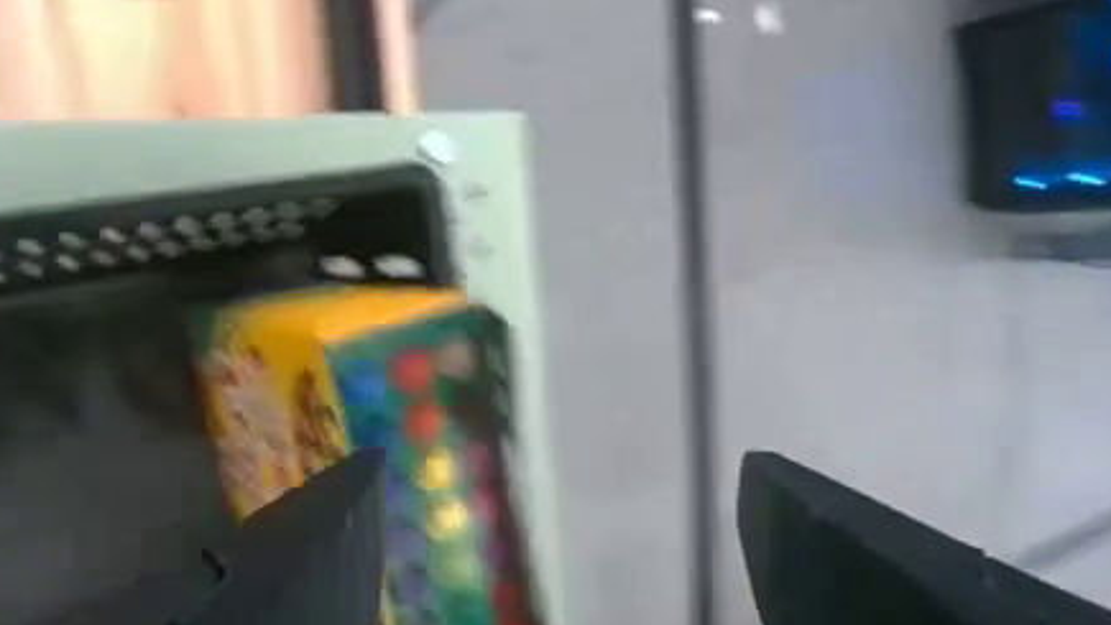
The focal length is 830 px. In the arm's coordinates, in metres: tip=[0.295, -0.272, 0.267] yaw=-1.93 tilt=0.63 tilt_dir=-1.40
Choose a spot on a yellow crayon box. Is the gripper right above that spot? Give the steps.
Yellow crayon box: pixel (427, 463)
Going straight down, the gripper lands at: (474, 445)
Offset right in the image ~ -0.008 m
Offset up in the image ~ -0.002 m
Image right, in the arm's axes = (cos(yaw), sin(yaw)) = (cos(-1.93), sin(-1.93)) = (-0.352, -0.936)
Image up, in the arm's axes = (-sin(yaw), cos(yaw)) = (0.936, -0.352)
Move = offset right * image right + offset up * image up = -0.008 * (-0.352, -0.936) + (-0.002) * (0.936, -0.352) = (0.001, 0.008) m
New position = tip + move = (0.295, -0.272) + (0.001, 0.008) = (0.296, -0.264) m
Distance to move = sqrt(0.001**2 + 0.008**2) = 0.008 m
Lined up (within 0.02 m)? 0.008 < 0.02, so yes
